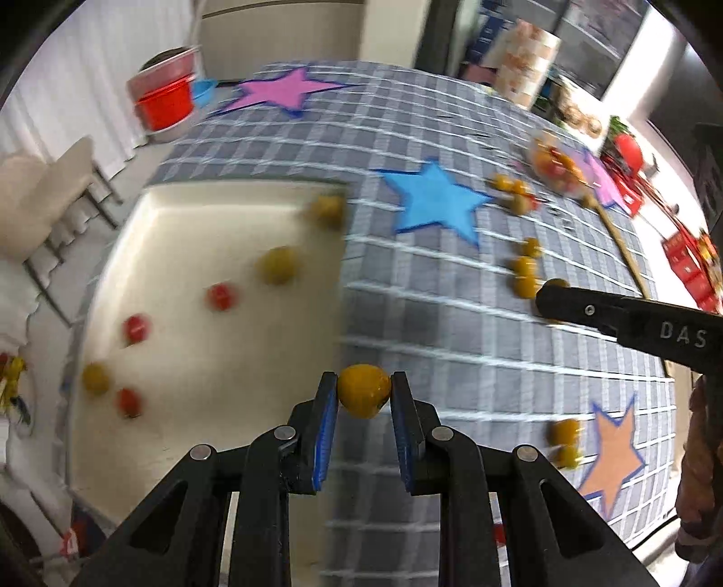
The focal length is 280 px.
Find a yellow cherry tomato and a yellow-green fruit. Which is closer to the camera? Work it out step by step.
Yellow cherry tomato: at (362, 386), depth ≈ 11.2 cm
Yellow-green fruit: at (279, 263), depth ≈ 18.5 cm
Depths: 11.2 < 18.5
Closer: yellow cherry tomato
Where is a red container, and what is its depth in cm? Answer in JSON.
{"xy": [161, 115], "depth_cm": 88.5}
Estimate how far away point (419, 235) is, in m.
0.237
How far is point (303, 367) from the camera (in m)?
0.179
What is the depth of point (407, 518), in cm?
14.8
